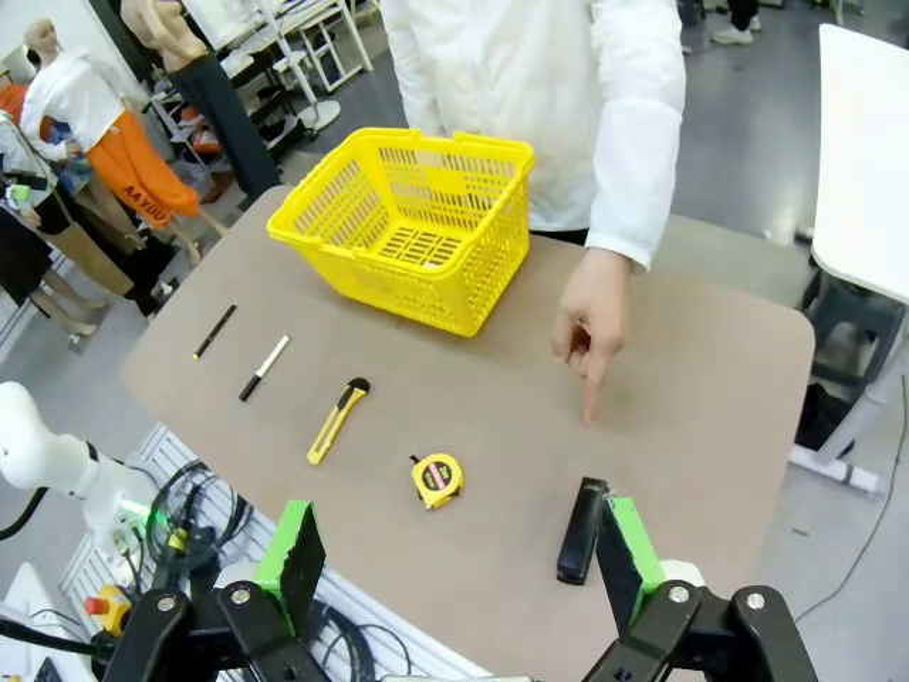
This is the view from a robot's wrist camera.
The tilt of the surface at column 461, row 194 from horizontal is 84°.
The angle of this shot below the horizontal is 52°.
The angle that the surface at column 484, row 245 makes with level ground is 75°.
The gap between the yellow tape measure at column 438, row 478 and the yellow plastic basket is 15.7 cm.
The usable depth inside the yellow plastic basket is 18.3 cm.
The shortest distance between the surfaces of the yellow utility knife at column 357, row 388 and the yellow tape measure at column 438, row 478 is 13.1 cm.
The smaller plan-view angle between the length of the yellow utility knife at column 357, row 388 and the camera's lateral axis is 59°.
